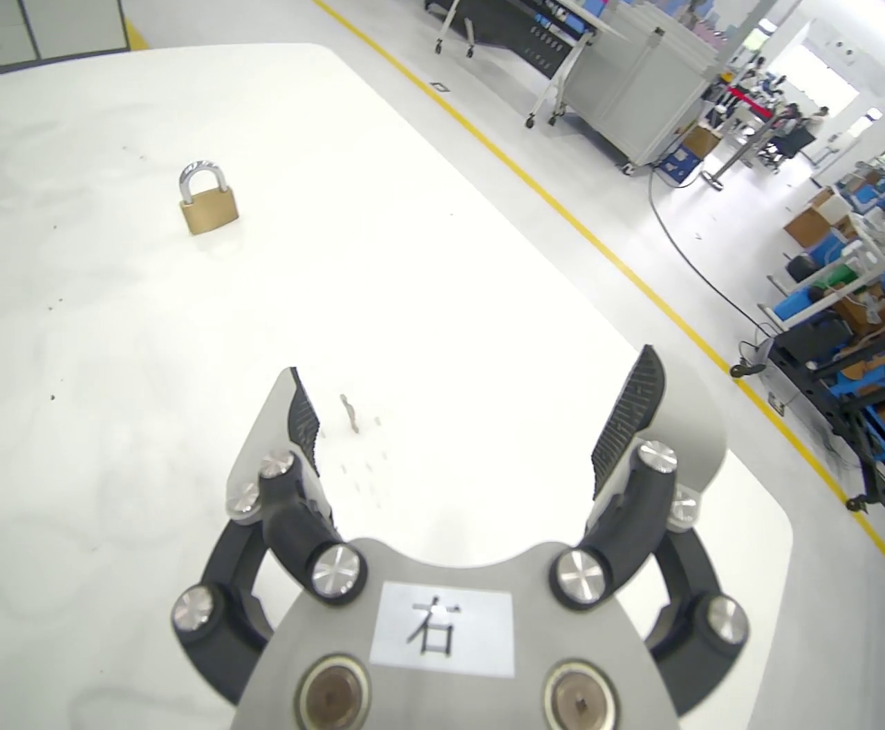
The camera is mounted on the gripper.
> the brass padlock located at (x=210, y=209) broader than 0.8 inches
True or false?
True.
> distance camera the silver shackle located at (x=198, y=166)
(in inches)
Somewhere near 10.3 inches.
